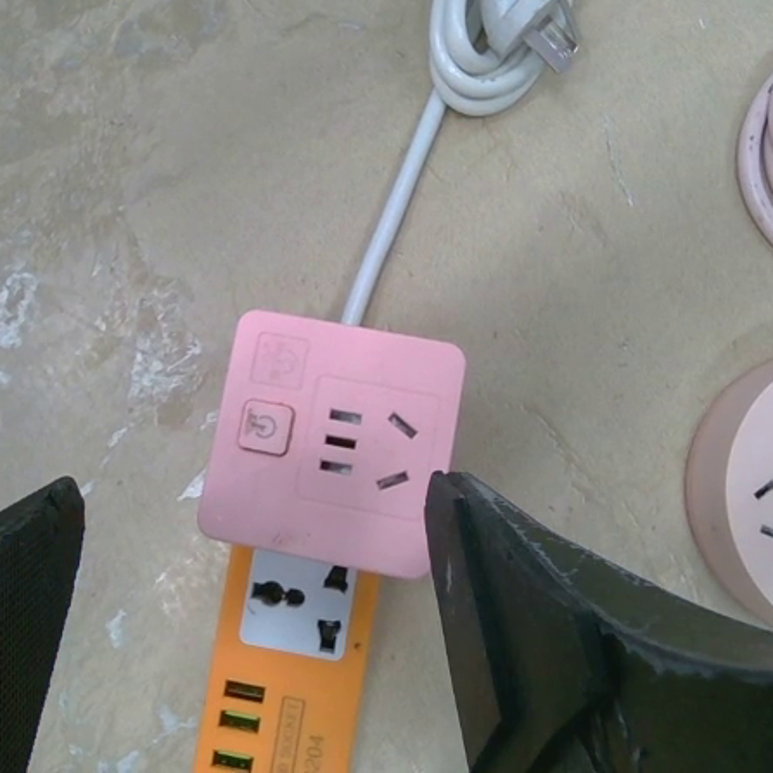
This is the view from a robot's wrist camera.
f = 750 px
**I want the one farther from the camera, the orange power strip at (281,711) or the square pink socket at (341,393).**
The orange power strip

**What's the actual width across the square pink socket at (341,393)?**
5.7 centimeters

